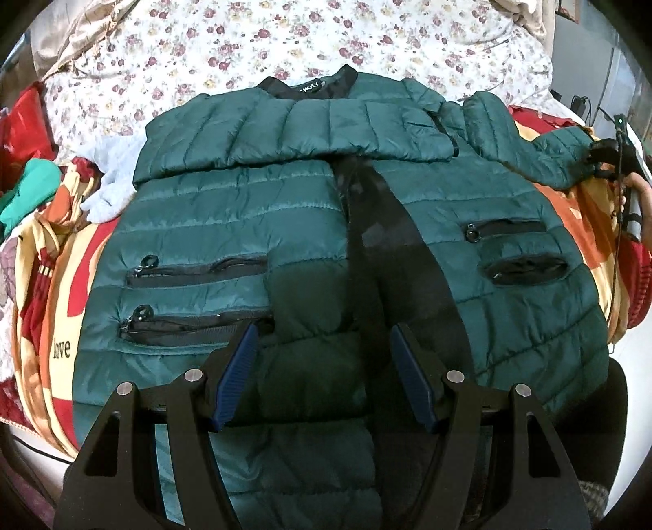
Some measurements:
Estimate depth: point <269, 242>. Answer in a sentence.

Relative to the camera, point <269, 242> sits at a depth of 168 mm.

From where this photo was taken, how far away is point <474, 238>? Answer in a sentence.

The estimated depth of point <474, 238> from the camera is 171 mm.

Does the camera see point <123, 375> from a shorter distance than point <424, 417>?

no

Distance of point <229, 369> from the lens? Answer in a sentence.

The camera sees point <229, 369> at a depth of 78 mm.

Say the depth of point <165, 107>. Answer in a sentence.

Point <165, 107> sits 347 mm from the camera.

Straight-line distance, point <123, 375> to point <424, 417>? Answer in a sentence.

As the crow flies, point <123, 375> to point <424, 417> is 160 mm.

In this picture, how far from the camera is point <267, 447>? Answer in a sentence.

In this image, the depth of point <267, 447> is roughly 97 mm.

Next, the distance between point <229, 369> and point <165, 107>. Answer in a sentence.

A string stretched from point <229, 369> to point <165, 107> would measure 520 mm.

